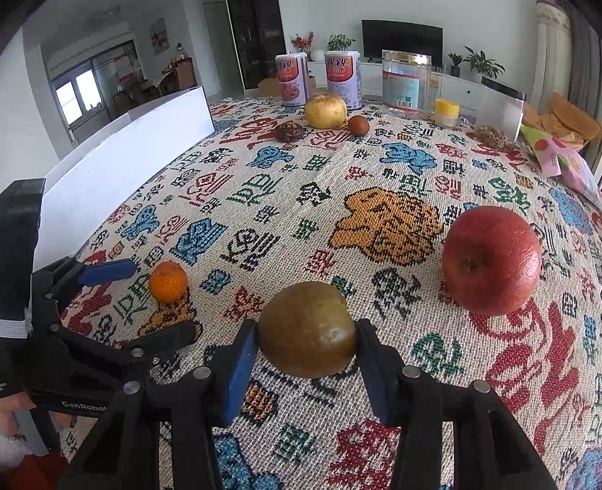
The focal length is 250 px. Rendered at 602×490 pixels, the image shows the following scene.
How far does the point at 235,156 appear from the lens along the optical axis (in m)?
0.322

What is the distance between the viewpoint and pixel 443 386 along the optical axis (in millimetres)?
67

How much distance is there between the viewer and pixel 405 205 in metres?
0.209

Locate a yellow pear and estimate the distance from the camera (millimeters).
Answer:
(325,110), 319 millimeters

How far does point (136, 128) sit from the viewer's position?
27.3 centimetres

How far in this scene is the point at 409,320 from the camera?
0.136m

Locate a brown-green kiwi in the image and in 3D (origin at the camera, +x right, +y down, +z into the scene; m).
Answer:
(307, 334), at (0.003, 0.038, 0.100)

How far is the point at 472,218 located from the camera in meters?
0.113

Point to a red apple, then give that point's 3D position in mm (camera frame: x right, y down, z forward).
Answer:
(492, 261), at (95, 6, 96)

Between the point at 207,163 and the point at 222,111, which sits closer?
the point at 207,163

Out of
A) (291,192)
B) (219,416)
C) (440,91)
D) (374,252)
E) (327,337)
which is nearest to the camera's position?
(219,416)

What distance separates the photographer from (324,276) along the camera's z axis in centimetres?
16.7

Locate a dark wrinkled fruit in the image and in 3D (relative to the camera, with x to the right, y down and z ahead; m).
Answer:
(289, 132), at (-0.016, -0.156, 0.318)

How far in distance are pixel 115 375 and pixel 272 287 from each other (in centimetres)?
11.7

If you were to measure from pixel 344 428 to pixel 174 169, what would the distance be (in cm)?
38.4

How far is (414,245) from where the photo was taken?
0.175 meters

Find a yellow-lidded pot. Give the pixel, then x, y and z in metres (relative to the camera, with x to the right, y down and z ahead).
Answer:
(446, 112), at (0.246, -0.231, 0.324)

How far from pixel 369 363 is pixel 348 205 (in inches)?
5.99

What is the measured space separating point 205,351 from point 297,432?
7.6cm

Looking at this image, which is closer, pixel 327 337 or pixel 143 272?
pixel 327 337

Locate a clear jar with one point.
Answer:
(405,86)

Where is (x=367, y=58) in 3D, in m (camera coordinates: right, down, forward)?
(0.722, -2.105, 2.106)

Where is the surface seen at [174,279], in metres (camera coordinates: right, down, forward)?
(-0.090, 0.023, 0.158)
